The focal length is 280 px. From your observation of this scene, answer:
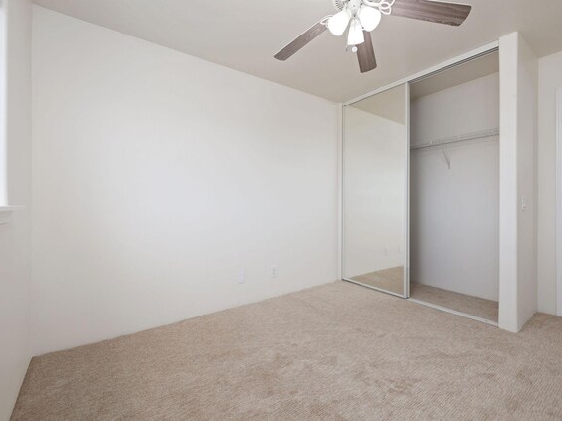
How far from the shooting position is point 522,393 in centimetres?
149

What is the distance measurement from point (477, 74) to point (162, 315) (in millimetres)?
3924

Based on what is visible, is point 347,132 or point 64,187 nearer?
point 64,187

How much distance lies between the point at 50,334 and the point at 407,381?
242cm

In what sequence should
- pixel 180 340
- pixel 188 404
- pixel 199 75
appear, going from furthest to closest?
1. pixel 199 75
2. pixel 180 340
3. pixel 188 404

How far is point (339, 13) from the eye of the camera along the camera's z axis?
1.43 m

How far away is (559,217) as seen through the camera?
2464mm

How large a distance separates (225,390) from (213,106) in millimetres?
2364

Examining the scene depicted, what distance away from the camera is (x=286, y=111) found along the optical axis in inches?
129

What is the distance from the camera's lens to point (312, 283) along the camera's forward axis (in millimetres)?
3533

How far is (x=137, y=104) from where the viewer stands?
93.7 inches

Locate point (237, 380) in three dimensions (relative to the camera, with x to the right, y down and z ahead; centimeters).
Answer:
(-26, 103, 172)

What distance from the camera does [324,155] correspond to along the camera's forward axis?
3650mm

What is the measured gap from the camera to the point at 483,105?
2.96 m

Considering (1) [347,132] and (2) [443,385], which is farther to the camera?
(1) [347,132]

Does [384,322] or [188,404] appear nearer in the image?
[188,404]

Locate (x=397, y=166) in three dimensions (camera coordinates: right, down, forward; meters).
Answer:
(1.31, -0.50, 3.09)

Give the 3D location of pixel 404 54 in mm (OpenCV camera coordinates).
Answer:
(1130, -1424, 2512)

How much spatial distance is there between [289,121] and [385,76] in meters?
1.14

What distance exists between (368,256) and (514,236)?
1.57m

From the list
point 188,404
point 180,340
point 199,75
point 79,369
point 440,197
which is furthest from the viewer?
point 440,197

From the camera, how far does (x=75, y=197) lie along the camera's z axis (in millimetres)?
2147

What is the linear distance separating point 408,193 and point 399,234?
462 millimetres
